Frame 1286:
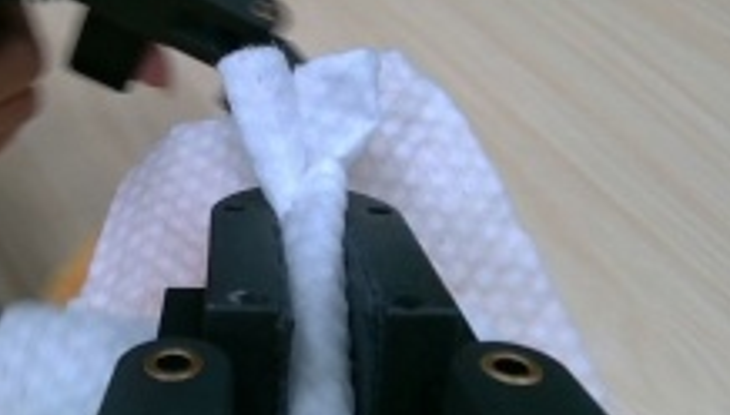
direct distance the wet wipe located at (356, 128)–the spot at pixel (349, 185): 0.5 inches
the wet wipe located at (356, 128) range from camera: 5.3 inches
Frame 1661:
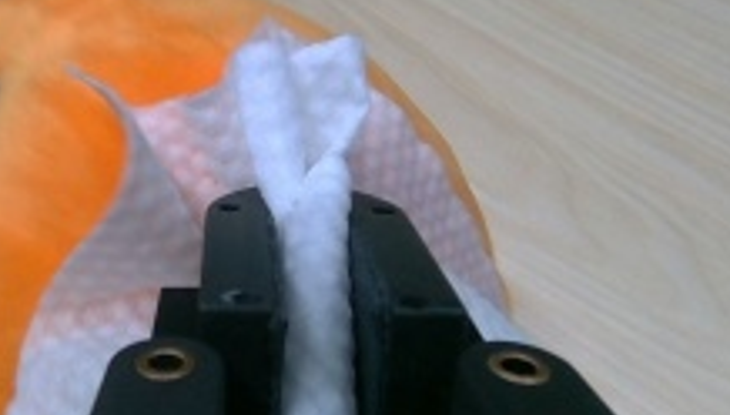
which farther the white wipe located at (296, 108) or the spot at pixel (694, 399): the spot at pixel (694, 399)
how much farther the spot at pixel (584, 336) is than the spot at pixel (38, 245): 4.0 inches
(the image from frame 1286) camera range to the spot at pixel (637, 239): 11.5 inches
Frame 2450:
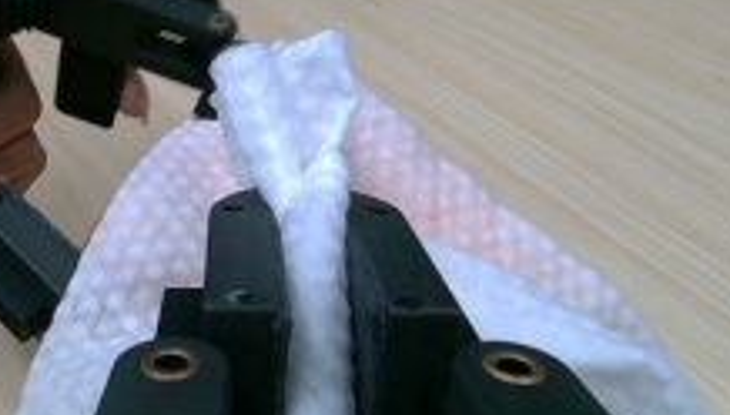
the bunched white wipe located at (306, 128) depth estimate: 5.2 inches
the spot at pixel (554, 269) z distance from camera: 4.9 inches
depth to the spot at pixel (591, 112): 14.4 inches
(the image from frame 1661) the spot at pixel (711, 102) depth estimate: 10.3 inches
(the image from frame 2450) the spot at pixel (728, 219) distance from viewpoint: 12.5 inches
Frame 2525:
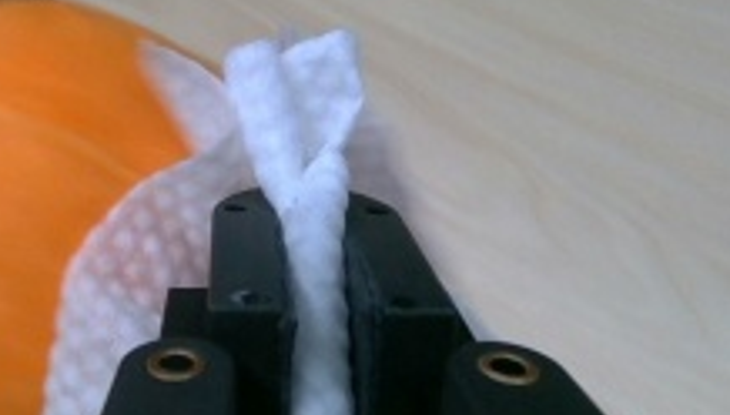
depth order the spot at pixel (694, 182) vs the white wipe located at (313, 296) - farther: the spot at pixel (694, 182)
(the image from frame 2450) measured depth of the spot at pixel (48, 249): 4.7 inches
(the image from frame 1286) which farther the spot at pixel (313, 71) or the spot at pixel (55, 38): the spot at pixel (55, 38)
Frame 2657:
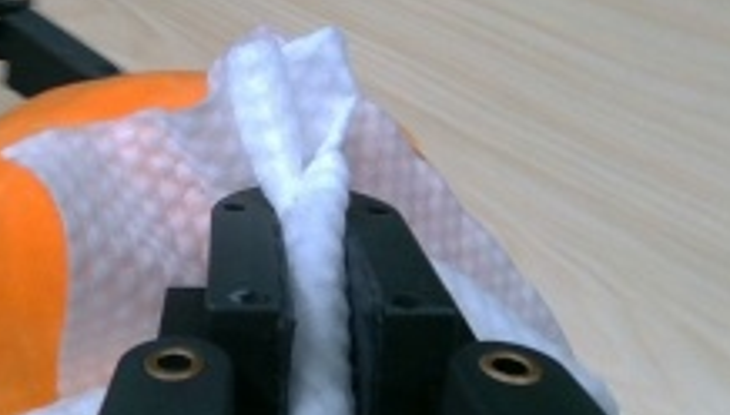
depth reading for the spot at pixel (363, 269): 3.4 inches
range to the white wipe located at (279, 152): 4.5 inches
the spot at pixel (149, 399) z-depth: 2.4 inches
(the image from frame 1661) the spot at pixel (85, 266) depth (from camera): 3.9 inches
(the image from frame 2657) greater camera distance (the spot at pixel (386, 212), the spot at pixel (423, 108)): the spot at pixel (423, 108)
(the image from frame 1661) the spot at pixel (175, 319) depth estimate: 3.2 inches
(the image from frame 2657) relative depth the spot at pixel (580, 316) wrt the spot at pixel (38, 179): 5.6 inches
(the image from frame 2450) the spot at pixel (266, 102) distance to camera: 5.2 inches
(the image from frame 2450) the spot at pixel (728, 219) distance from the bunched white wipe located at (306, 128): 9.4 inches
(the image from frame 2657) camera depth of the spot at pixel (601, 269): 10.0 inches
